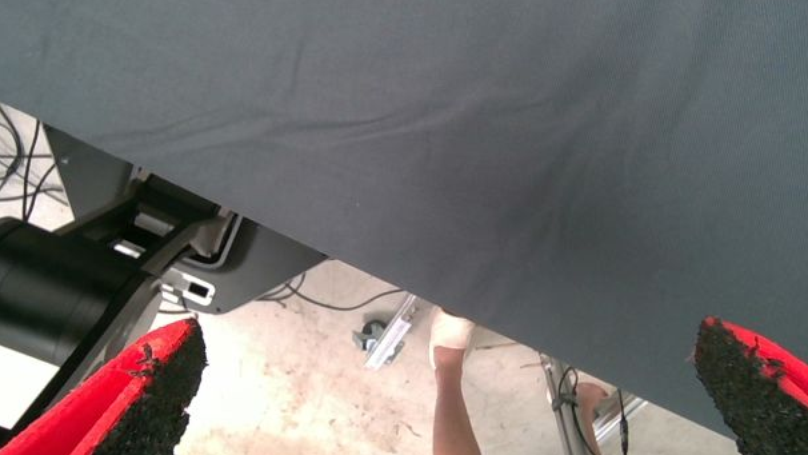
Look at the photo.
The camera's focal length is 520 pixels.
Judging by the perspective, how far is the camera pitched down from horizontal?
60°

